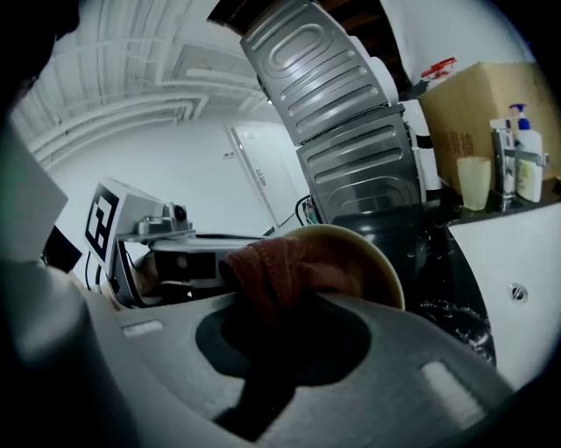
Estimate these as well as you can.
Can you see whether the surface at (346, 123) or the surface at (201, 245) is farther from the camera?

The surface at (346, 123) is more distant.

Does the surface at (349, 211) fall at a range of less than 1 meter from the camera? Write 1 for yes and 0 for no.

1

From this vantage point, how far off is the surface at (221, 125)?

1.86 meters or so.

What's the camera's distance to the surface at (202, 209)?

1.61 meters, roughly.

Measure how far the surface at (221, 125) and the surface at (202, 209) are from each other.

About 1.51 meters apart.

